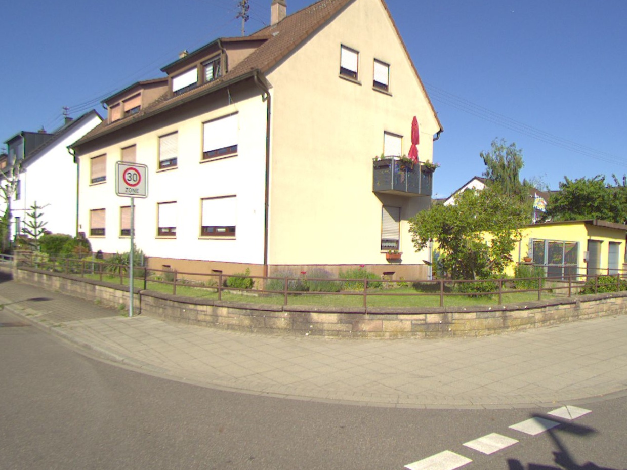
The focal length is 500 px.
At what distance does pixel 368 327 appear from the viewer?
8.22 metres

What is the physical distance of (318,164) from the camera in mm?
17050

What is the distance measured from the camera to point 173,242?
67.8 ft

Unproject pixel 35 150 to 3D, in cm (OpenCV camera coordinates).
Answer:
(-2035, -598, 3824)

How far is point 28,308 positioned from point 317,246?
8.60m

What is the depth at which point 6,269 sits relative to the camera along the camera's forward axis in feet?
66.8

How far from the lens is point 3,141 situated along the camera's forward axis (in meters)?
43.9

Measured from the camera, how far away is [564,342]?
802cm

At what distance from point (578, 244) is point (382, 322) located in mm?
17133

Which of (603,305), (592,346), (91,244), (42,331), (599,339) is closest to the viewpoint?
(592,346)

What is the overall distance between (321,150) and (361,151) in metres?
1.96

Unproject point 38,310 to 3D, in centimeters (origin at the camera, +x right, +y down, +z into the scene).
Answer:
(-601, 160, 1128)

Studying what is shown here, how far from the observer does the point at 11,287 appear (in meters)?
16.1

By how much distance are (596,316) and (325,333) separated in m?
6.82

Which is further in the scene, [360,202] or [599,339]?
[360,202]

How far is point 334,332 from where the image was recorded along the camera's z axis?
825cm

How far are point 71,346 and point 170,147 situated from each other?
564 inches

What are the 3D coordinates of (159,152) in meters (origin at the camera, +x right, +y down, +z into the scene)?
(-6.57, -3.41, 21.98)

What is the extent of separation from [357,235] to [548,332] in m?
10.0

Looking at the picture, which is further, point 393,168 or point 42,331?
point 393,168

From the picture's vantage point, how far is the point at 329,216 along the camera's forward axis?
17.4 meters

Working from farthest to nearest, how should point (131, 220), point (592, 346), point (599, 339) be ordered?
point (131, 220) > point (599, 339) > point (592, 346)
